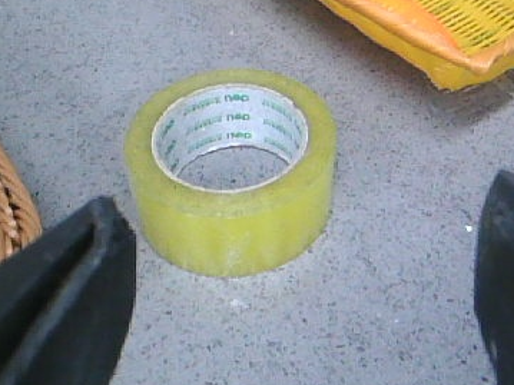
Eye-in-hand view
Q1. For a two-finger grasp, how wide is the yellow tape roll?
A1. 10.1 centimeters.

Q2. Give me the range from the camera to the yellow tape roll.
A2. 33.8 centimeters.

